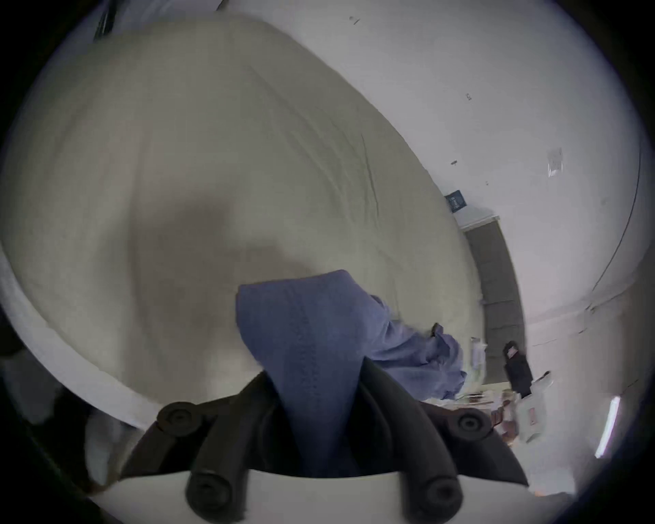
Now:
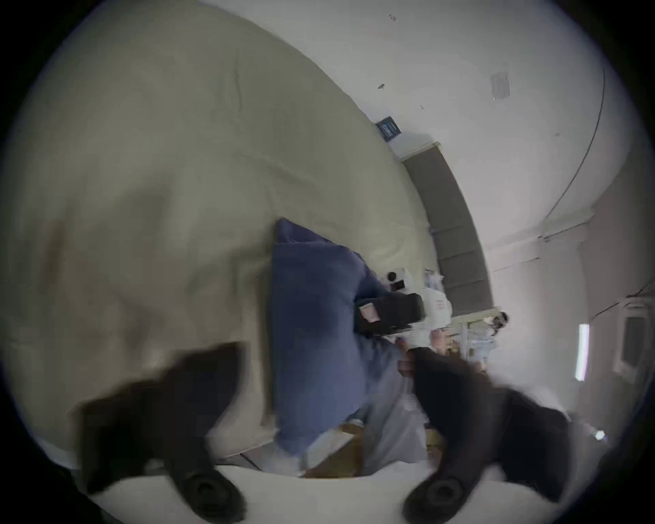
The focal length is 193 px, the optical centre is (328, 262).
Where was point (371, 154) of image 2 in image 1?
[443, 235]
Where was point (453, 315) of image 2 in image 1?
[488, 382]
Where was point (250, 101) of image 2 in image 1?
[380, 206]
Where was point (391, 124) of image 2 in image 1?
[459, 197]
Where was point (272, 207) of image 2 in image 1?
[395, 291]
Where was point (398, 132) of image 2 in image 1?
[464, 205]
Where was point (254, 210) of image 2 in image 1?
[388, 293]
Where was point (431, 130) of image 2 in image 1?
[493, 205]
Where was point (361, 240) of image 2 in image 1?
[432, 312]
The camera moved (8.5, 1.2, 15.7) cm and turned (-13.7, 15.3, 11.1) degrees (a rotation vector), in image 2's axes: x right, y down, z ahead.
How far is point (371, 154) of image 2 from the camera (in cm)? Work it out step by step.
In image 1: (443, 235)
Lens distortion: too large to triangulate
Depth ≈ 57.2 cm
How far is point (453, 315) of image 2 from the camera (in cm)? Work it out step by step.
In image 1: (488, 382)
Lens distortion: too large to triangulate
Depth ≈ 87.6 cm
